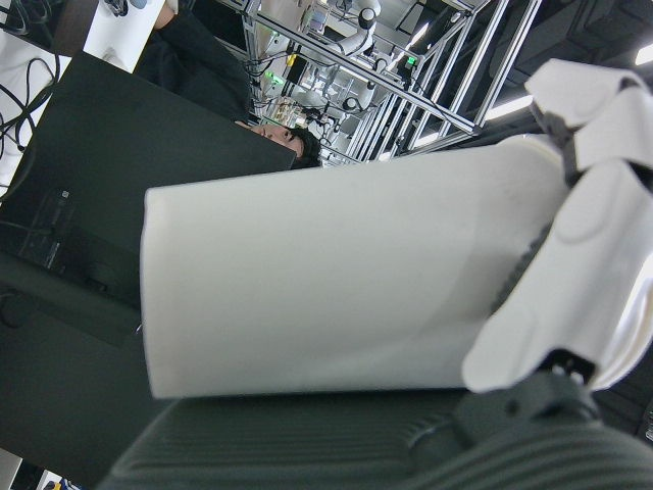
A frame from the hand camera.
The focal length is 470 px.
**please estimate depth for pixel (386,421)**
Close to 10.3 cm.

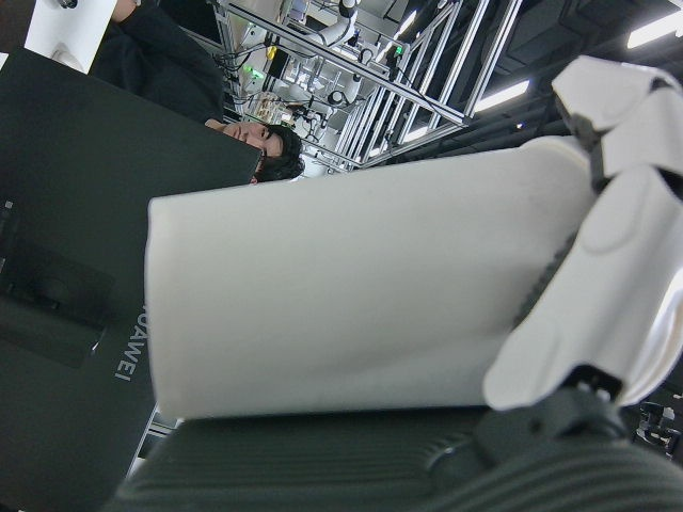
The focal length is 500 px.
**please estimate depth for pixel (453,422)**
Close to 11.3 cm.

